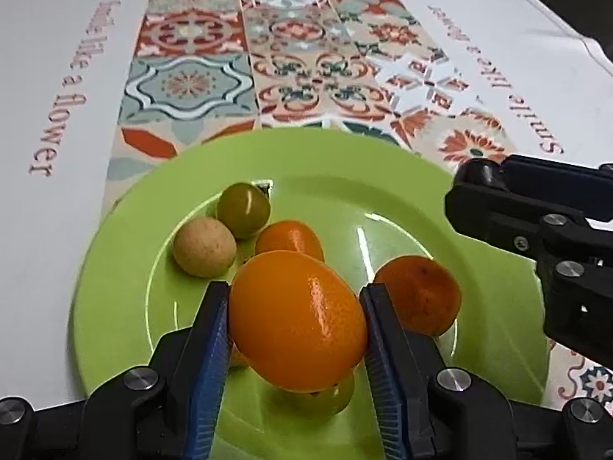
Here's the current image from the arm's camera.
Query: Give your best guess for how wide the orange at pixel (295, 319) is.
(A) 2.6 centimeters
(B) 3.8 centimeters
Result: (B) 3.8 centimeters
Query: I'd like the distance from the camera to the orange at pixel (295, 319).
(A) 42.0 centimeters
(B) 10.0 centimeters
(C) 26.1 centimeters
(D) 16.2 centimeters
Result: (B) 10.0 centimeters
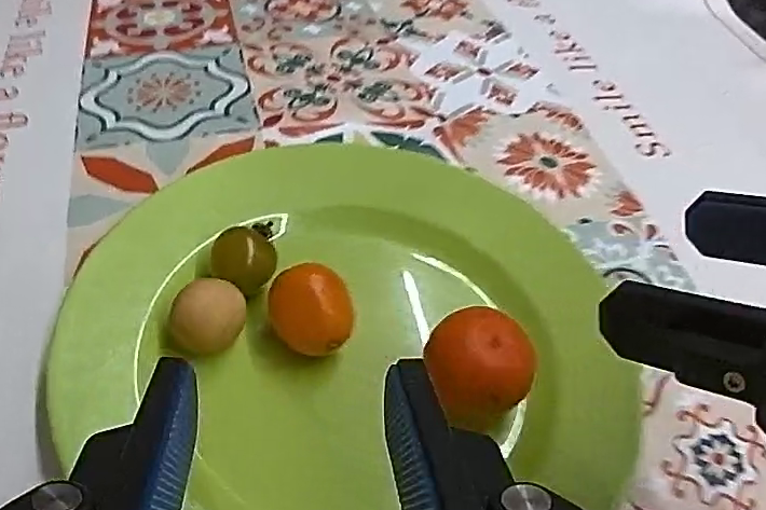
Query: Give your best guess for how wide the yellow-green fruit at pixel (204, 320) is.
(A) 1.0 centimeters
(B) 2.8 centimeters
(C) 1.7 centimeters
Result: (B) 2.8 centimeters
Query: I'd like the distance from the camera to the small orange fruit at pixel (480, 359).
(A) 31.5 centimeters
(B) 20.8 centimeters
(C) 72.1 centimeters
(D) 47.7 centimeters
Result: (B) 20.8 centimeters
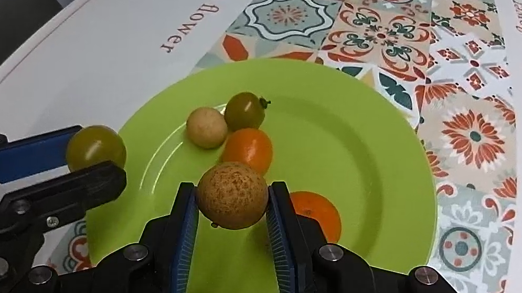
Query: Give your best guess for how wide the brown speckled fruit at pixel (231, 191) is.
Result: 2.4 centimeters
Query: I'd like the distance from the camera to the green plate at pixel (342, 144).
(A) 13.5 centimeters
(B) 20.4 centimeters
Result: (B) 20.4 centimeters
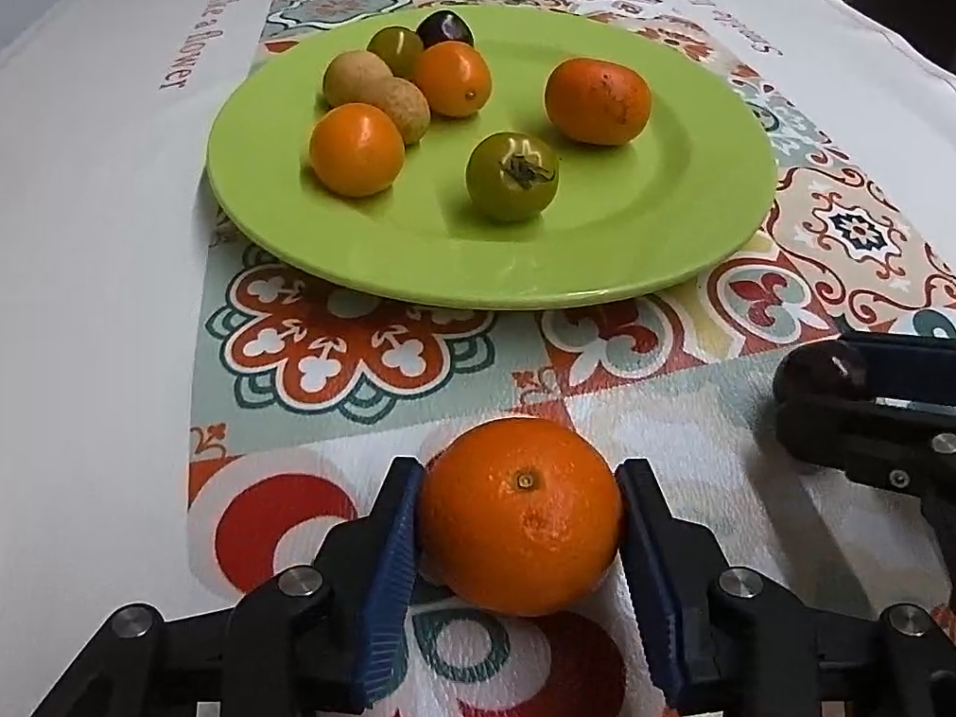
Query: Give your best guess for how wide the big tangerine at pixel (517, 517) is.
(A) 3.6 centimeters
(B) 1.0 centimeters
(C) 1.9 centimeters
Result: (A) 3.6 centimeters
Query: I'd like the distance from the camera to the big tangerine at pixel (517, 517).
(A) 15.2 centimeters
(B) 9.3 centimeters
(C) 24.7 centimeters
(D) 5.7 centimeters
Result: (B) 9.3 centimeters
